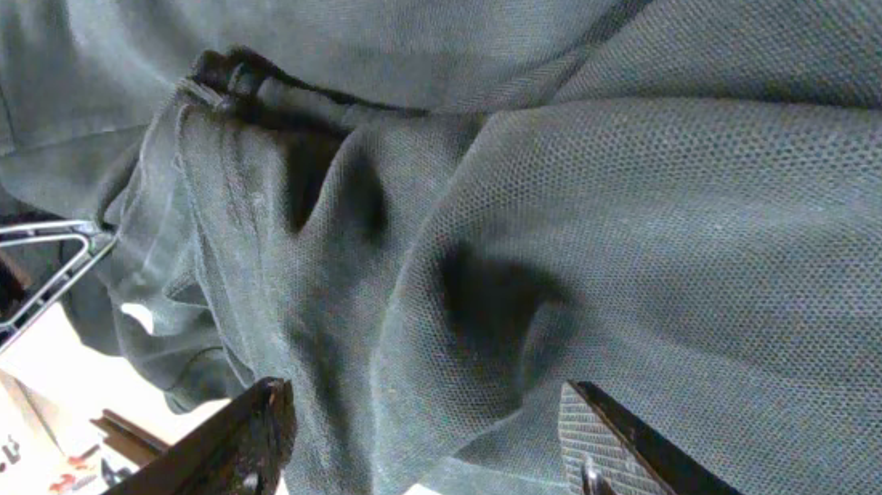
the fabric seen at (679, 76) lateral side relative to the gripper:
right
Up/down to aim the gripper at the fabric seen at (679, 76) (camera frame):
up
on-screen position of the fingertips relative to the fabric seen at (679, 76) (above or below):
below
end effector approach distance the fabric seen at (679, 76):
4.6 centimetres
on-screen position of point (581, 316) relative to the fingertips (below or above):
above
